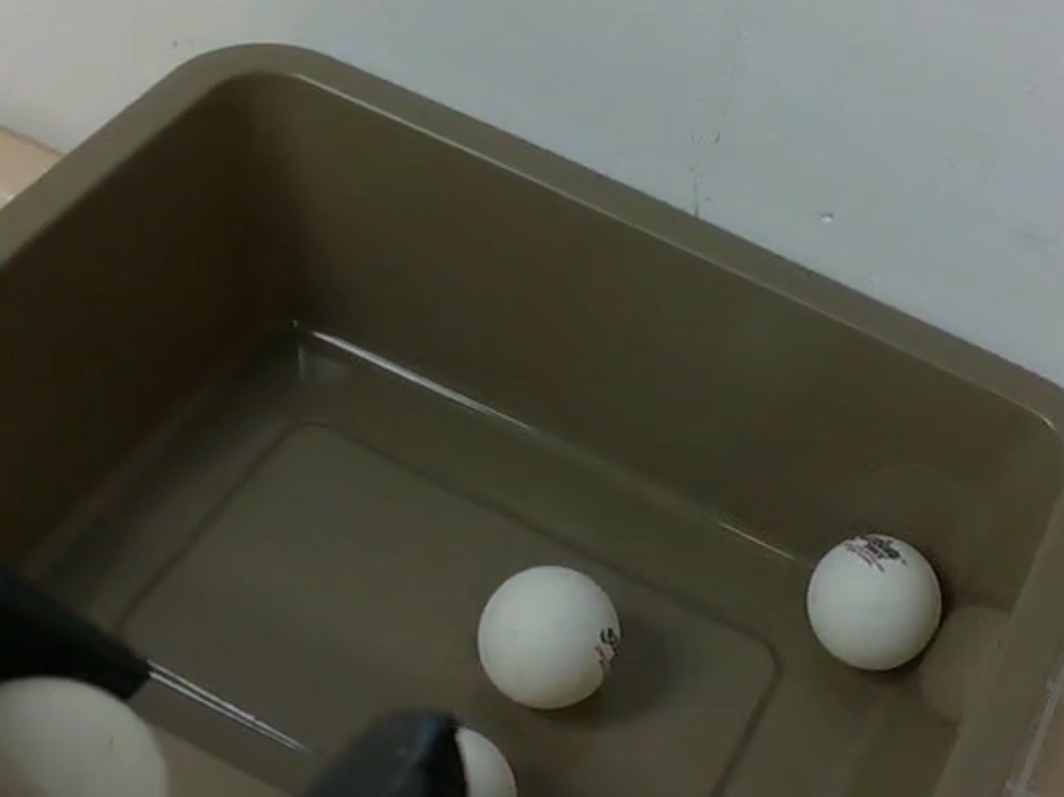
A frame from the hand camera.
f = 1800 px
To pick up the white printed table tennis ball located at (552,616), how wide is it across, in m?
0.04 m

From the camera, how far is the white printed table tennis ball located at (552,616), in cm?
50 cm

